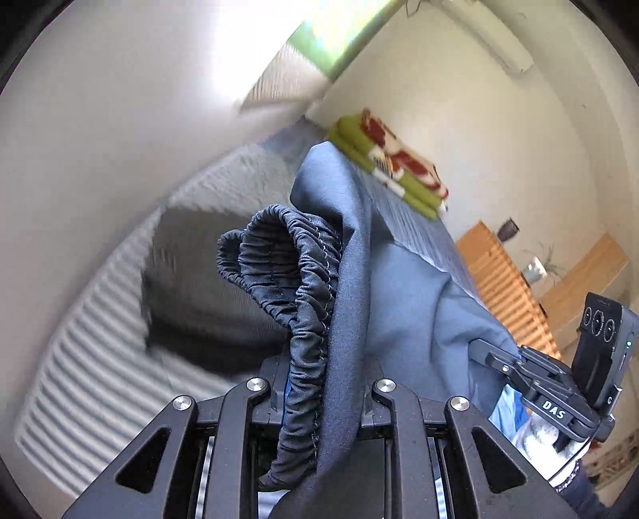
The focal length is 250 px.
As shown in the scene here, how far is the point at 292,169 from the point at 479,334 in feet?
2.63

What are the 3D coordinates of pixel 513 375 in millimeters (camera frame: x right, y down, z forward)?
(174, 95, 158)

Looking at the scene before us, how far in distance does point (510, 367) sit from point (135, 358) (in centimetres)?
41.4

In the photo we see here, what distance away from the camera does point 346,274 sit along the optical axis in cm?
10.4

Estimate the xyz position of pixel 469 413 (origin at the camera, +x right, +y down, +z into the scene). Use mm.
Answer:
(48, 46, 59)

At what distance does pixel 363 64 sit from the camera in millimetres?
1378

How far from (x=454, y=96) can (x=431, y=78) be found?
0.24 m

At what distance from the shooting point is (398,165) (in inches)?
56.56

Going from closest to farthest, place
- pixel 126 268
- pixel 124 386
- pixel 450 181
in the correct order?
1. pixel 124 386
2. pixel 126 268
3. pixel 450 181

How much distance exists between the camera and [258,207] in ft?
1.89

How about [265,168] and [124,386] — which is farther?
[265,168]

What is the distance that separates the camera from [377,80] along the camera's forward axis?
57.12 inches

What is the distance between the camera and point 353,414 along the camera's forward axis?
7.8 cm

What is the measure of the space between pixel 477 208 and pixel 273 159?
195.5 cm

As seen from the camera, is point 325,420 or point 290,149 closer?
point 325,420

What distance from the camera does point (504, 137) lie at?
1.47 metres

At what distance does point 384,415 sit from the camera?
6.9cm

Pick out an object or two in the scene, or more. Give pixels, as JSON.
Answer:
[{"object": "elastic waistband", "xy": [296, 256]}]
